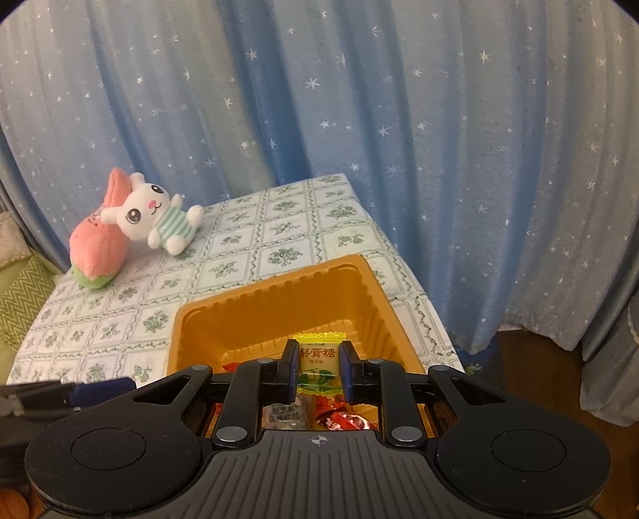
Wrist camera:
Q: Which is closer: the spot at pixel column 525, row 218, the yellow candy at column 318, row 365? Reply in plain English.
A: Between the spot at pixel column 525, row 218 and the yellow candy at column 318, row 365, the one closer to the camera is the yellow candy at column 318, row 365.
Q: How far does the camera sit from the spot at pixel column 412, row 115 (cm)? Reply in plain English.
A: From the viewpoint of this photo, the spot at pixel column 412, row 115 is 56.9 centimeters away.
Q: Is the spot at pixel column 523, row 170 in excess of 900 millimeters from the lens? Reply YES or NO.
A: NO
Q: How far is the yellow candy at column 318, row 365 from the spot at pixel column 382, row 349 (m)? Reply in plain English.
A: Going straight from the yellow candy at column 318, row 365 to the spot at pixel column 382, row 349 covers 0.133 meters.
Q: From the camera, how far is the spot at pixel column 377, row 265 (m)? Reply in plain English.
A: The spot at pixel column 377, row 265 is at a depth of 0.379 meters.
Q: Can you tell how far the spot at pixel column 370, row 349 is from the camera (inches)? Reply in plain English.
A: The estimated depth of the spot at pixel column 370, row 349 from the camera is 10.9 inches.
